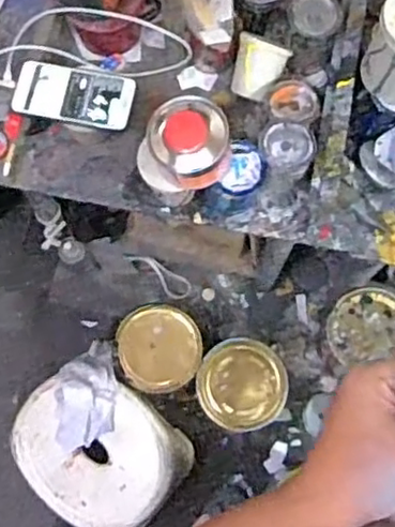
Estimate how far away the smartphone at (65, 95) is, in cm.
92.0
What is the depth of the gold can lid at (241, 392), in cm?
126.0
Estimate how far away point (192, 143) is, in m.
0.84
